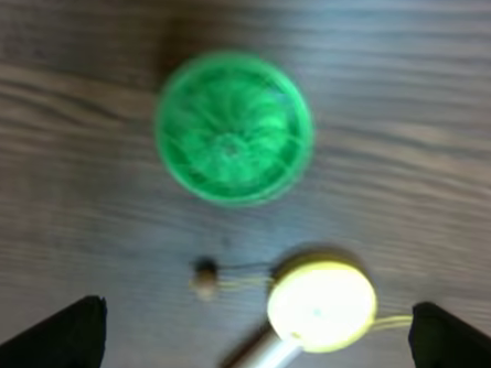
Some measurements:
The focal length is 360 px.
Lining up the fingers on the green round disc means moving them 0.3 in left and 1.7 in up.
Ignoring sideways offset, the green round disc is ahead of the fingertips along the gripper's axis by 1.6 in.
